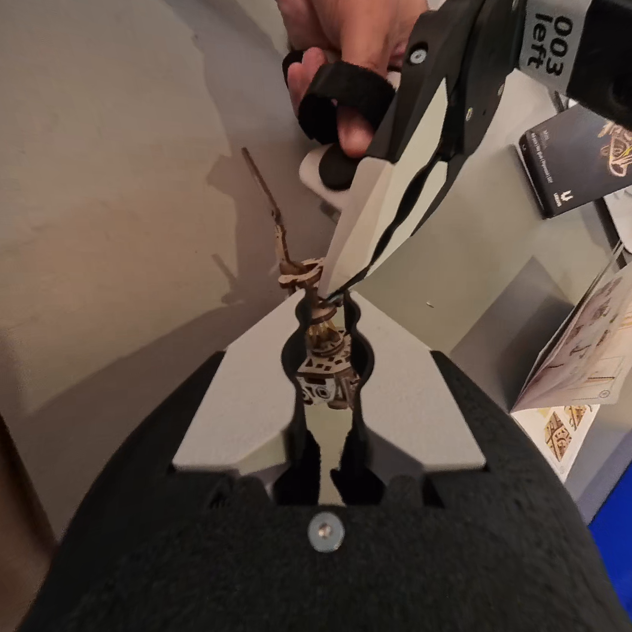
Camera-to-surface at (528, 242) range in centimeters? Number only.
31.0
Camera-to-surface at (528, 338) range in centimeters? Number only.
28.5
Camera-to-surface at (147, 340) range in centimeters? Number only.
17.5
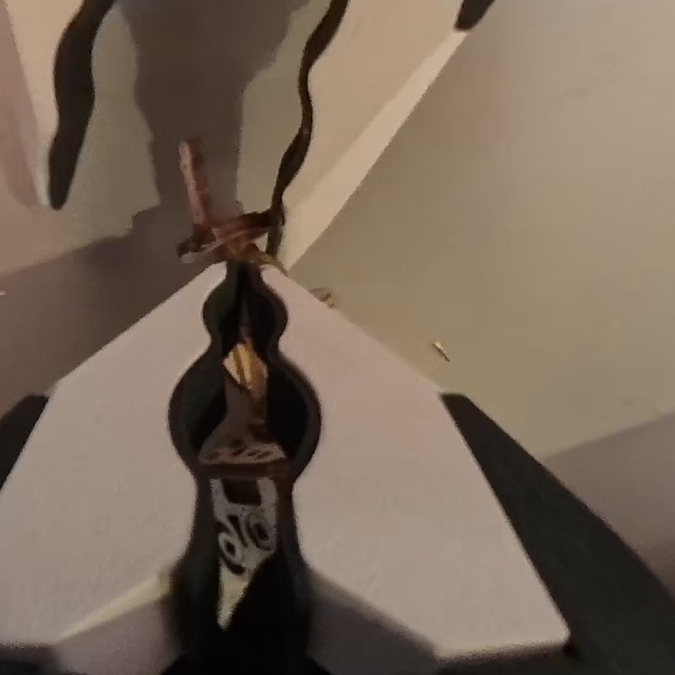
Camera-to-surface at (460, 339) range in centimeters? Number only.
20.6
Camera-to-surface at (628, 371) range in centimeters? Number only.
22.8
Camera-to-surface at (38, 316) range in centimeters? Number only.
16.1
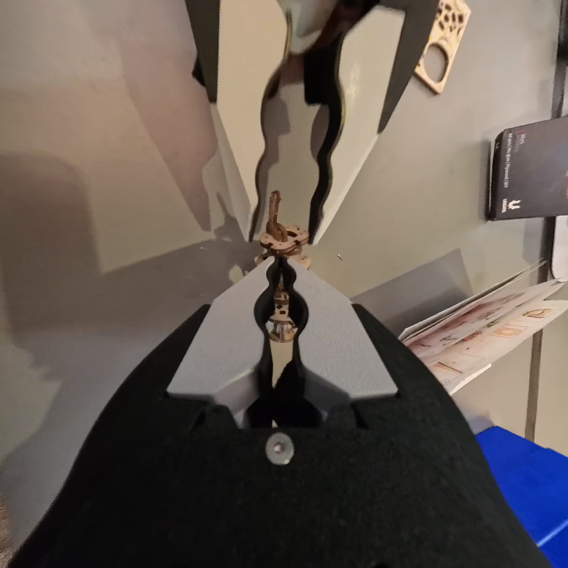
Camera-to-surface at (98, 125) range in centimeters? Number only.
15.6
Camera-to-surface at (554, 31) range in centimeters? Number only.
28.9
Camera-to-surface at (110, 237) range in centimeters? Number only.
16.5
